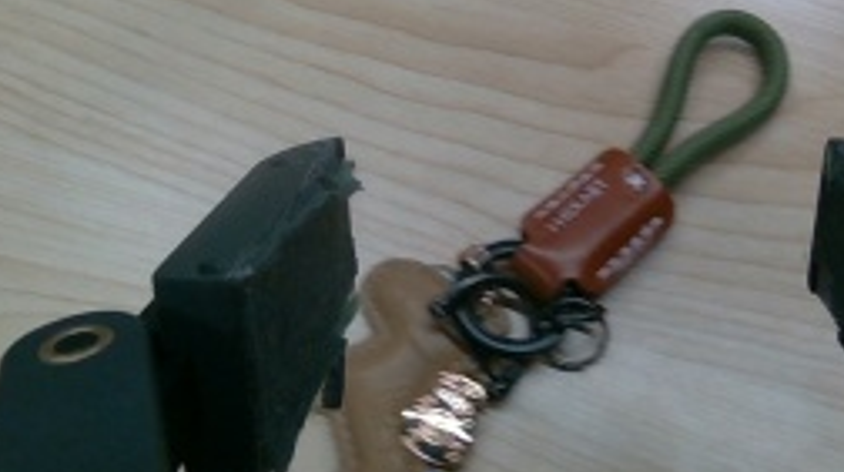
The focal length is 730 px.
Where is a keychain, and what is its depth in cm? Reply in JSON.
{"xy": [473, 323], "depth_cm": 15.7}
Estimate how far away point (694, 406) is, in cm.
15.8
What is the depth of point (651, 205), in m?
0.171
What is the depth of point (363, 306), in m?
0.165
